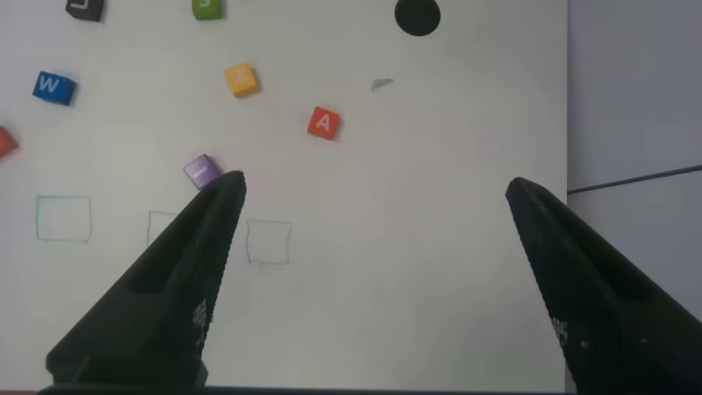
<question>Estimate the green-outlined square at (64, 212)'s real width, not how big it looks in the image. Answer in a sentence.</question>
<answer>I'd put it at 2.4 inches.</answer>
